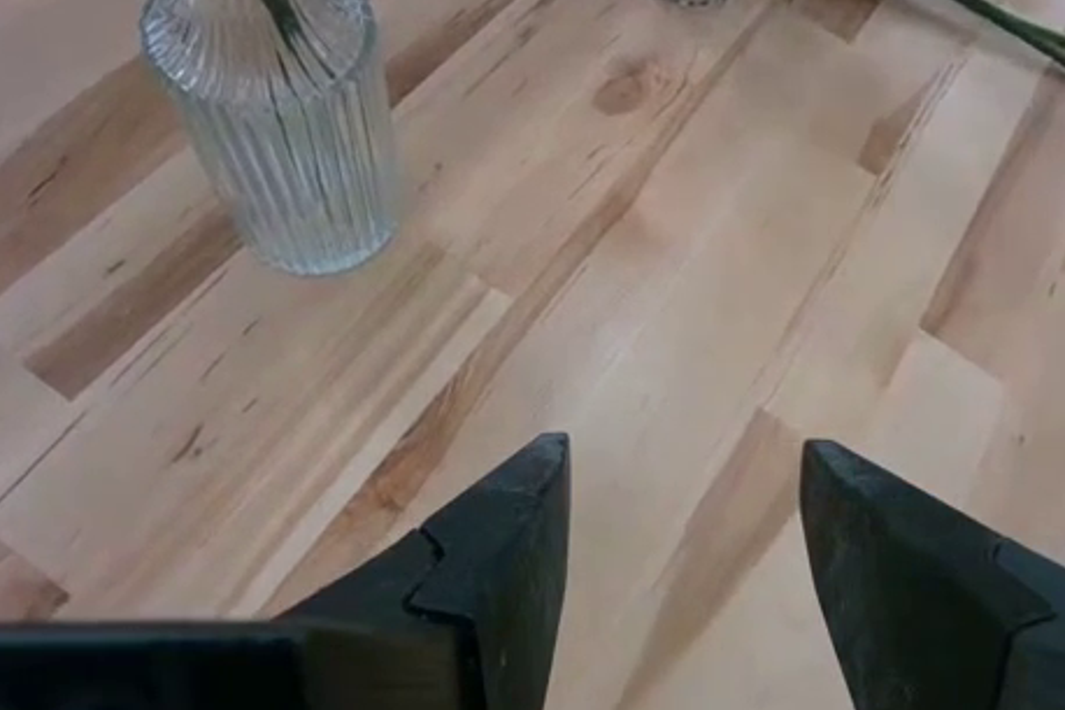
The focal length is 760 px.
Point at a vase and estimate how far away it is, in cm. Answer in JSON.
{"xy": [259, 22], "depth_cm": 18.2}
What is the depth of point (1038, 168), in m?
0.348
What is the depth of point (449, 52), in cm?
31.1
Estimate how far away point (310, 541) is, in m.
0.227
